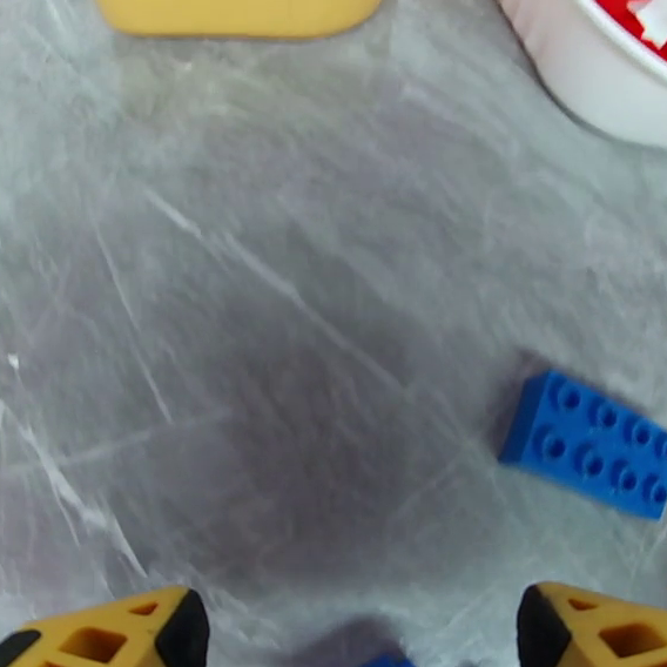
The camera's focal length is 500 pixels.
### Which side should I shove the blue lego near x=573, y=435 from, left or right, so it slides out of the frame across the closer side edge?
Left

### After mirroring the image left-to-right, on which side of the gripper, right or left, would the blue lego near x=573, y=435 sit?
Left

